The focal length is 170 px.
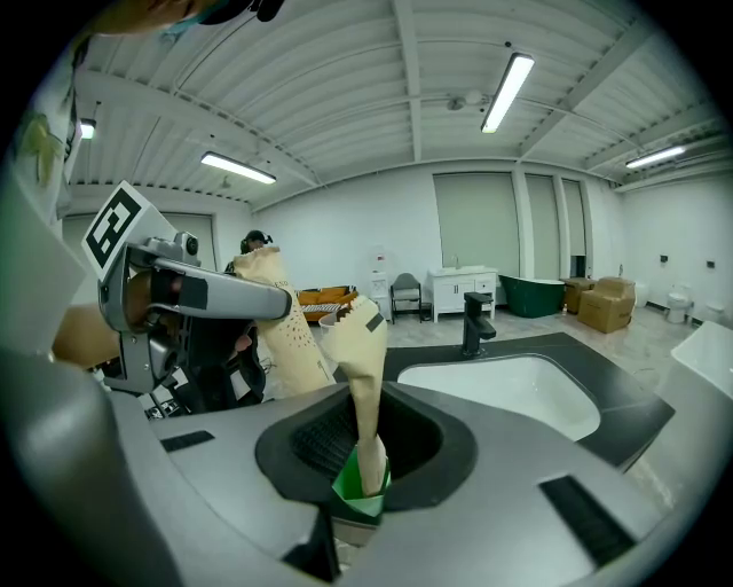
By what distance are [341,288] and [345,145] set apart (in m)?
2.594

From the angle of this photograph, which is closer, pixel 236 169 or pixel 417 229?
pixel 236 169

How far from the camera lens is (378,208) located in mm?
3071

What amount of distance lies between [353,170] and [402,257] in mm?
1927

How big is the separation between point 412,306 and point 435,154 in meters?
2.901

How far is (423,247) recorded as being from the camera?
9.977ft

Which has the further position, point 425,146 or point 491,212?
point 491,212

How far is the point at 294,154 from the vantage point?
223.8 centimetres

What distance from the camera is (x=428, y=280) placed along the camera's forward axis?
3135 mm

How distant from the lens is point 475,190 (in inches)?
106.35

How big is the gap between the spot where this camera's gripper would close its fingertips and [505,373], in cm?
52.1

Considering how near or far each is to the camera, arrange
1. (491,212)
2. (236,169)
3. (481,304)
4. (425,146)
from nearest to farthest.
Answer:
(481,304)
(236,169)
(425,146)
(491,212)

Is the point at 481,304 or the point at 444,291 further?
the point at 444,291

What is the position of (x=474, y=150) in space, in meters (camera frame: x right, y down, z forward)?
(1.895, -2.624, 2.280)

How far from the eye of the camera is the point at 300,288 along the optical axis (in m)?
3.804

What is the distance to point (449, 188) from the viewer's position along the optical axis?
280.0cm

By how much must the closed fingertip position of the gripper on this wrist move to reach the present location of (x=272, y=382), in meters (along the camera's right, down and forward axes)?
(-1.045, 0.874, 1.519)

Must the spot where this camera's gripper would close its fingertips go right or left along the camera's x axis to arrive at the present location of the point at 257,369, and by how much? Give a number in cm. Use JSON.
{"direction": "left", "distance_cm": 71.7}

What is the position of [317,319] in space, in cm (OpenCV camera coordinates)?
(-95.8, 42.2, 314.8)

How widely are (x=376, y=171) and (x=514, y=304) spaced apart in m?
3.446

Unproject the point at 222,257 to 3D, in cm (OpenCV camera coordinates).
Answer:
(-317.0, -85.2, 305.7)

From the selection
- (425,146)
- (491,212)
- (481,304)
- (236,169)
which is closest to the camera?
(481,304)

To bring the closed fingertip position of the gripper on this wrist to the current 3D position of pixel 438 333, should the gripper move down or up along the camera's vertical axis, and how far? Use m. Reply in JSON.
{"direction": "down", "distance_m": 0.495}

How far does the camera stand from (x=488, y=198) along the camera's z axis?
2.678m

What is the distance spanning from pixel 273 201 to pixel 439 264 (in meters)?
3.815

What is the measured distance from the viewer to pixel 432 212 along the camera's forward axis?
2.877 metres

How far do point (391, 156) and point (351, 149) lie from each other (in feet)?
2.478
